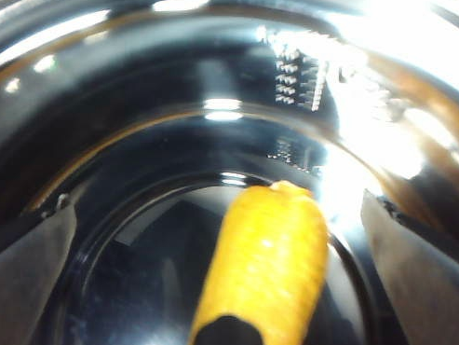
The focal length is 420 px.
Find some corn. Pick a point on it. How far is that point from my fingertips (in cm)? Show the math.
Where the fingertips would meet: at (221, 207), depth ≈ 13.4 cm
Corn: at (263, 262), depth ≈ 13.8 cm
Forward = object depth - fingertip depth = 13.8 - 13.4 = 0.4 cm
Right of the fingertips ≈ 1.4 cm
Down from the fingertips ≈ 1.9 cm
Straight-line distance = √(forward² + right² + down²) = √(0.4² + 1.4² + 1.9²) = 2.4 cm
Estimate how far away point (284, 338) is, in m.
0.130
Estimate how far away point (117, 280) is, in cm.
19.8
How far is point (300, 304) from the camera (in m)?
0.135
